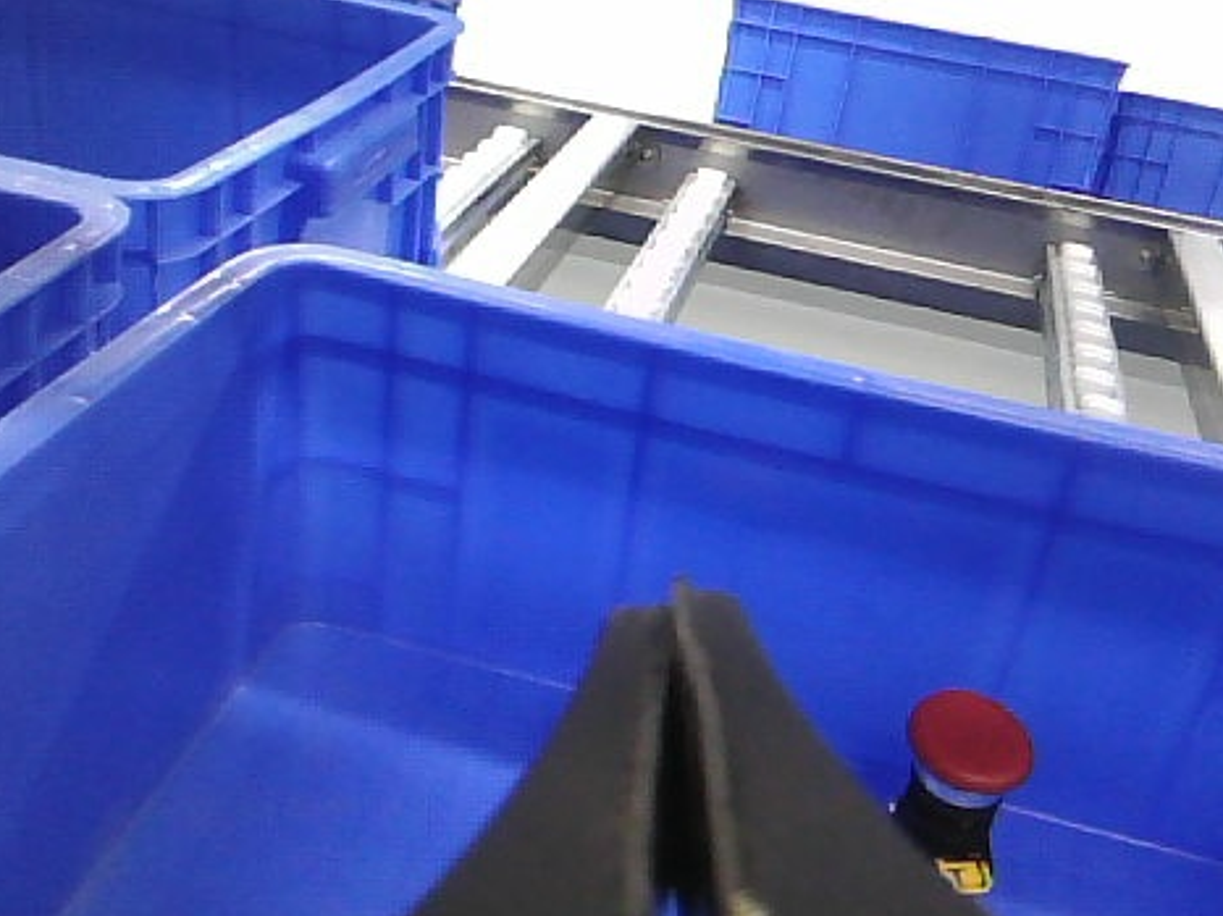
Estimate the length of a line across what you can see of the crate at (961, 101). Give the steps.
Real size ≈ 33.6 cm
Edge pixels: (728, 59), (1107, 129)
Size in pixels = √((1107 − 728)² + (129 − 59)²) = 385 px
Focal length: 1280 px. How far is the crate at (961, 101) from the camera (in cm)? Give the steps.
Distance from the camera = focal length × real size ÷ size in pixels = 1280 × 33.6 ÷ 385 = 111.7 cm
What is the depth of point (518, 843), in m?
0.077
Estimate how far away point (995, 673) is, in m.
0.435
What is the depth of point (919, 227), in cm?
98.0
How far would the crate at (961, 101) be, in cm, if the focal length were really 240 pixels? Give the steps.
Distance from the camera = focal length × real size ÷ size in pixels = 240 × 33.6 ÷ 385 = 20.9 cm
